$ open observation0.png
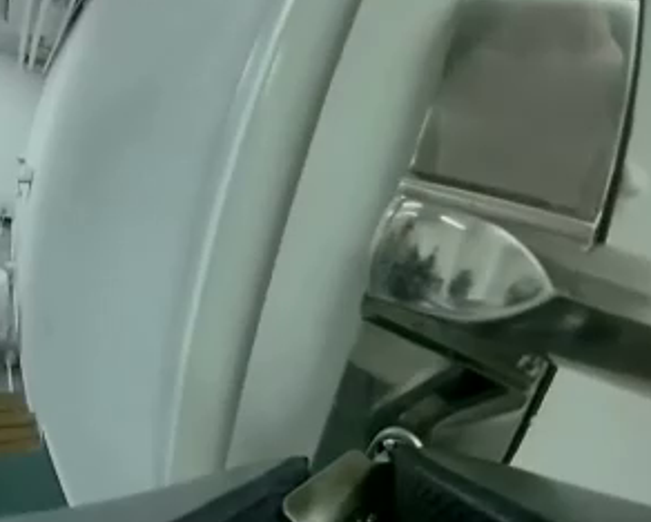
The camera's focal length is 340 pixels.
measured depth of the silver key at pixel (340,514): 0.08 metres
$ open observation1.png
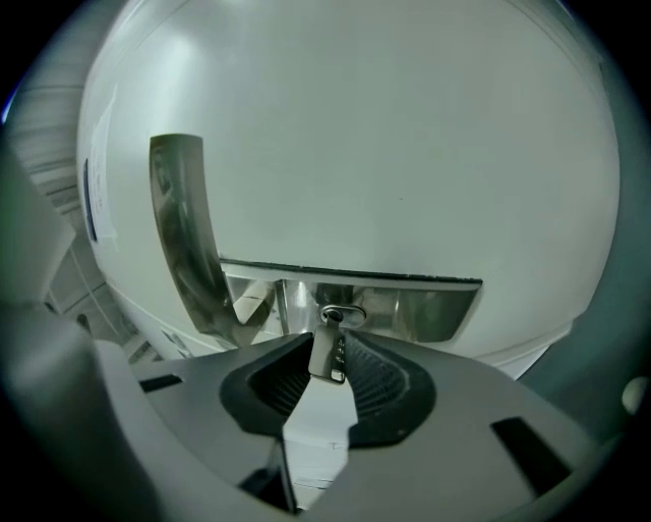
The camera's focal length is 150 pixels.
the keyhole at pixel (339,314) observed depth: 0.14 metres
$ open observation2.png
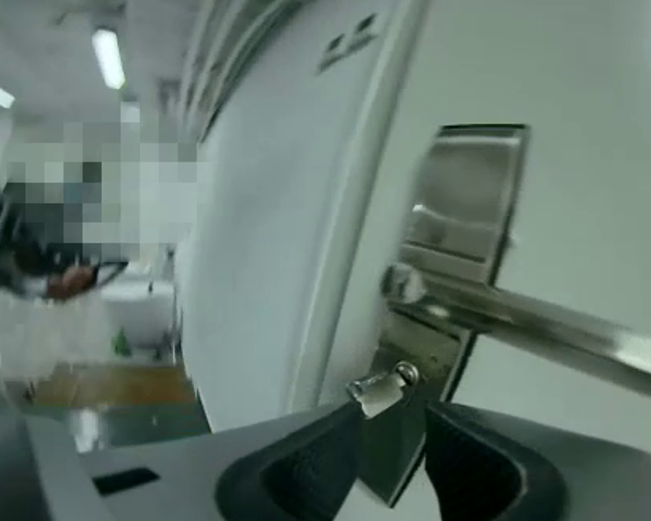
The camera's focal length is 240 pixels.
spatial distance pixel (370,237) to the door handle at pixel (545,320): 0.17 metres
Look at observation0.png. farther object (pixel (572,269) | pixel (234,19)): Pixel (234,19)
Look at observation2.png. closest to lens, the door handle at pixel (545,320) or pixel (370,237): The door handle at pixel (545,320)
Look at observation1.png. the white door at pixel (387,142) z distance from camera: 0.09 metres
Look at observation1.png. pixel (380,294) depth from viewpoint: 0.13 metres
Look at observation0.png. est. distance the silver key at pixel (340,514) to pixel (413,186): 0.12 metres
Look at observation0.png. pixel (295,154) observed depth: 0.23 metres
